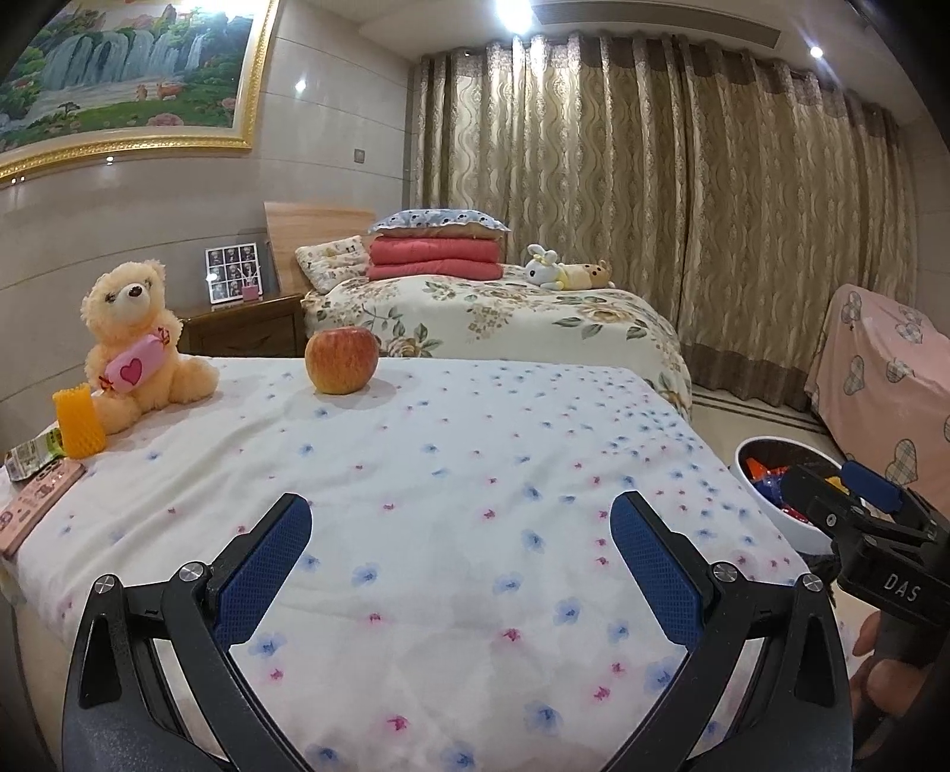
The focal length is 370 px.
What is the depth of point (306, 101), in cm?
141.9
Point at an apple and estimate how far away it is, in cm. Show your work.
Position in the image: (342, 360)
Opposite edges: (338, 328), (348, 393)
Apparent size = sqrt((348 - 338)^2 + (393 - 328)^2) = 66 px
Actual size ≈ 7.8 cm
Depth = focal length * actual size / apparent size = 370 * 7.8 / 66 = 43.7 cm
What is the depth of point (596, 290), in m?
1.378
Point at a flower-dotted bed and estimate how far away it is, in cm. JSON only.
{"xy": [452, 475], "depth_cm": 28.2}
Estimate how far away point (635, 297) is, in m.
1.310
